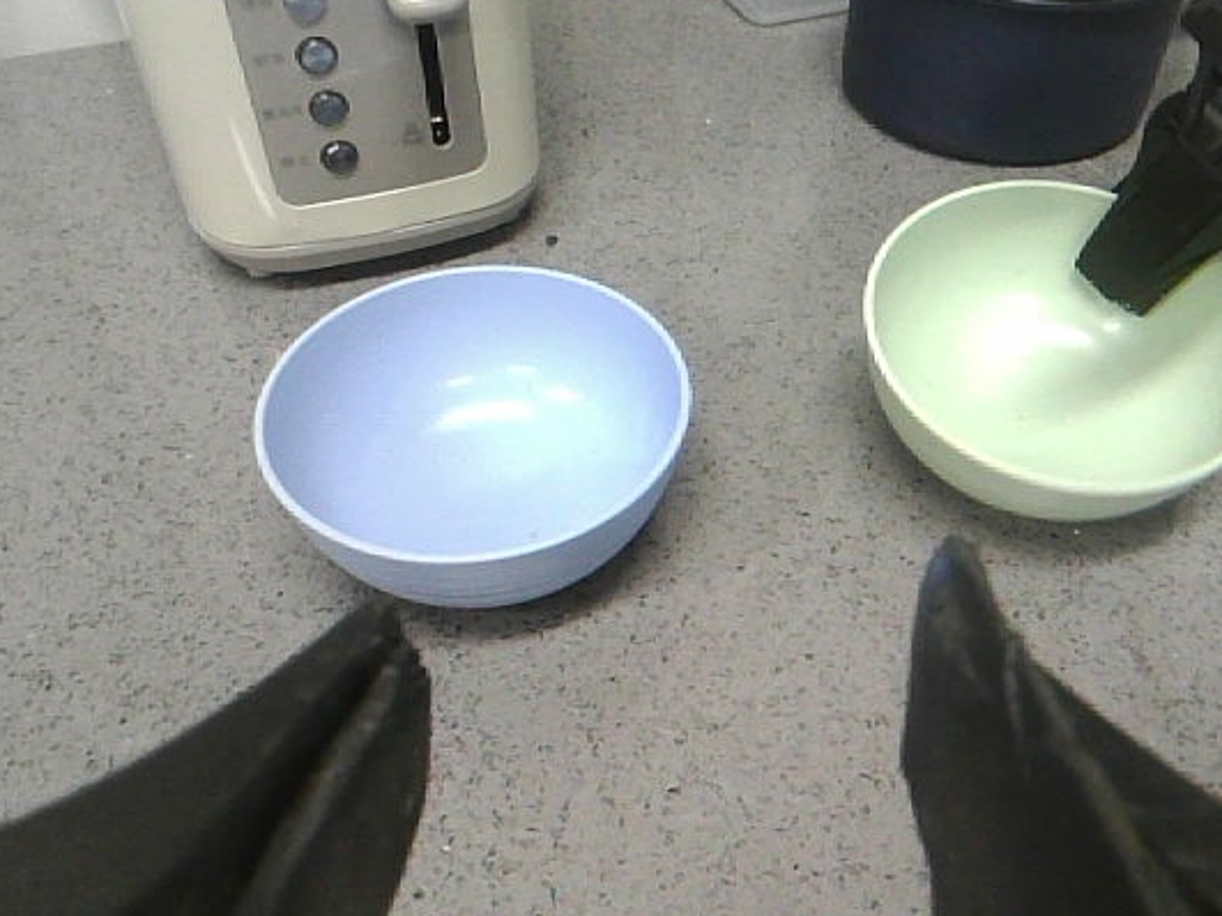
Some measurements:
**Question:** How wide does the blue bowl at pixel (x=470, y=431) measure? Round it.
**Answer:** That'd be about 13 cm.

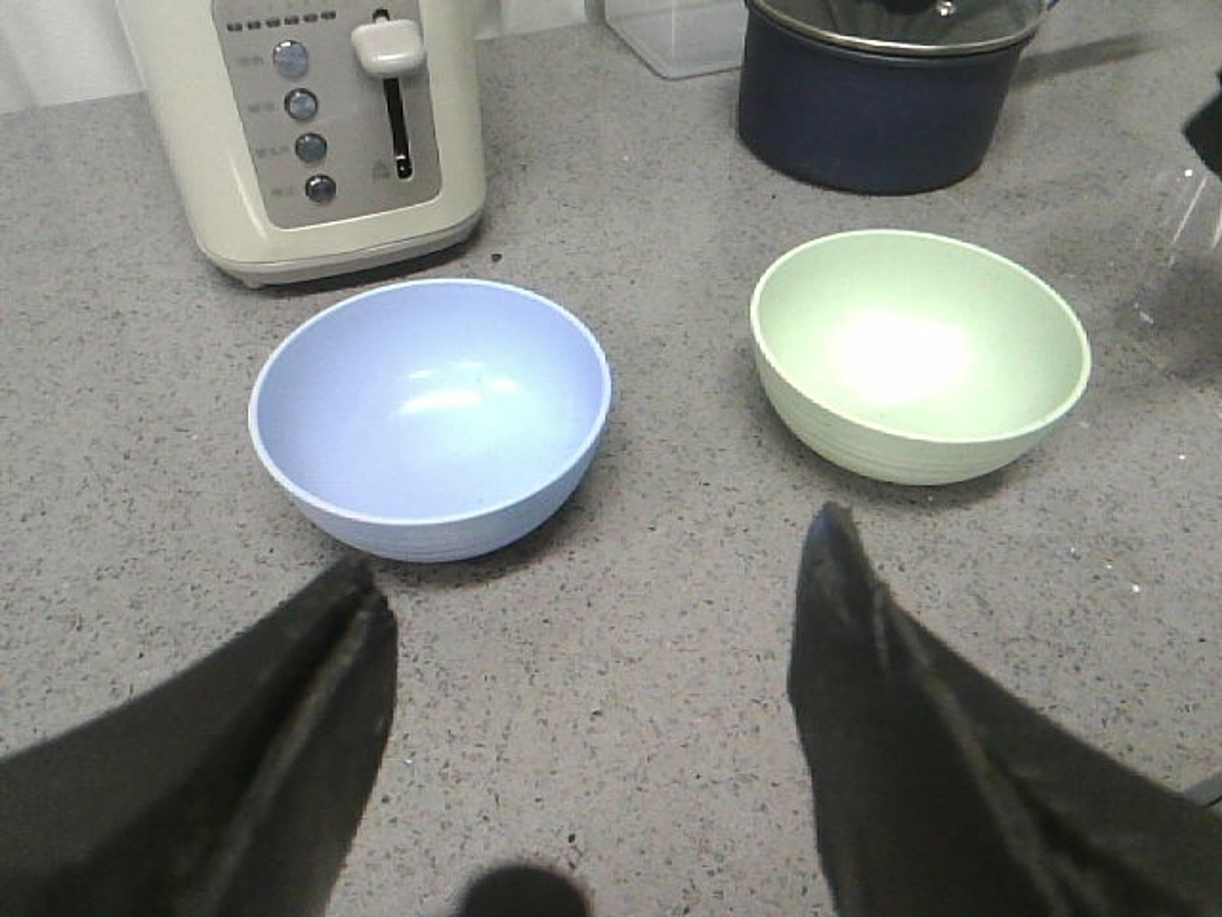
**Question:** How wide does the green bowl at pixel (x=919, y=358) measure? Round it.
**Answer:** That'd be about 13 cm.

